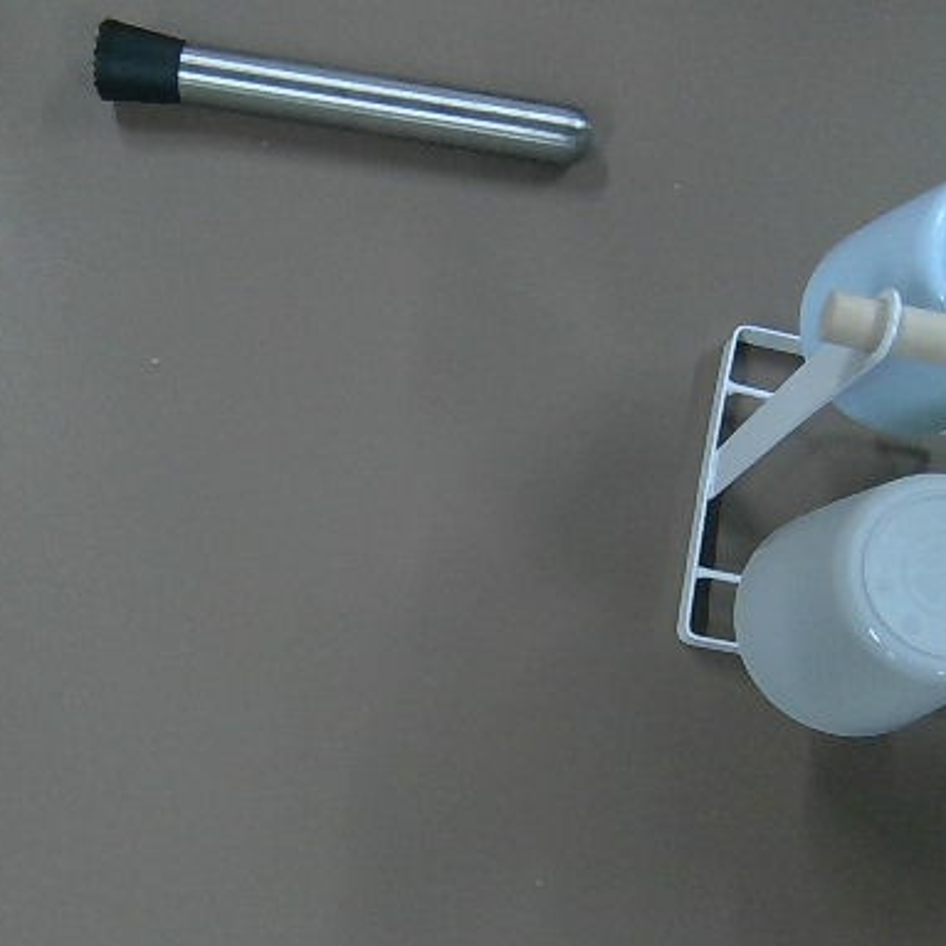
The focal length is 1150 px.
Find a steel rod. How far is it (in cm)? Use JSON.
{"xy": [339, 90], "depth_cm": 47.6}
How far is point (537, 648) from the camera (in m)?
0.45
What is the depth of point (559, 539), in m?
0.46
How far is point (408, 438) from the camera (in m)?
0.47
